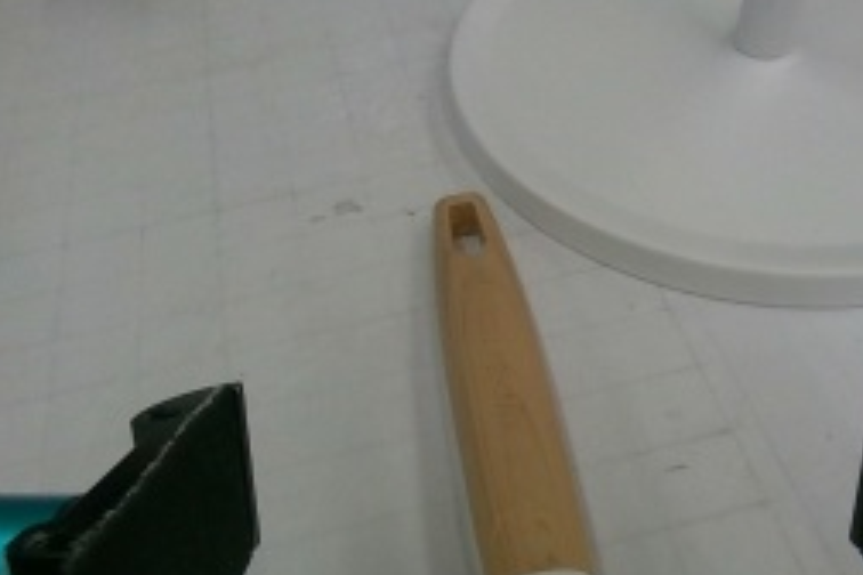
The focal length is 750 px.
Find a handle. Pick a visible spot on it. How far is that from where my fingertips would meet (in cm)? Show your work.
Where the fingertips would meet: pixel (534, 436), depth ≈ 11.2 cm
Handle: pixel (522, 497), depth ≈ 15.0 cm
Forward = object depth − fingertip depth = 15.0 − 11.2 = 3.8 cm
Right of the fingertips ≈ 0.1 cm
Down from the fingertips ≈ 1.5 cm
Total distance = √(forward² + right² + down²) = √(3.8² + 0.1² + 1.5²) = 4.1 cm
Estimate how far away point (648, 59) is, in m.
0.245
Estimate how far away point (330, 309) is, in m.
0.207
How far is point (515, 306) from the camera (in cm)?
18.3
